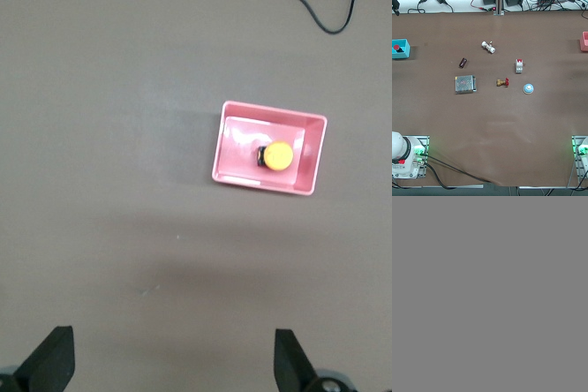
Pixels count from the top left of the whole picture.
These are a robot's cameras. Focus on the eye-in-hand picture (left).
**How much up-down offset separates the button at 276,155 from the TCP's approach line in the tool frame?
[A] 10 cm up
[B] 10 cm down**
A

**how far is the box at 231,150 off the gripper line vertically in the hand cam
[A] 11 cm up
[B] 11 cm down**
A

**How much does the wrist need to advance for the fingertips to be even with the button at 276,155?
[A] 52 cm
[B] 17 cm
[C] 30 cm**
C

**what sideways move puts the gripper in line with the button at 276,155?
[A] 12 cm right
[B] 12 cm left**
A

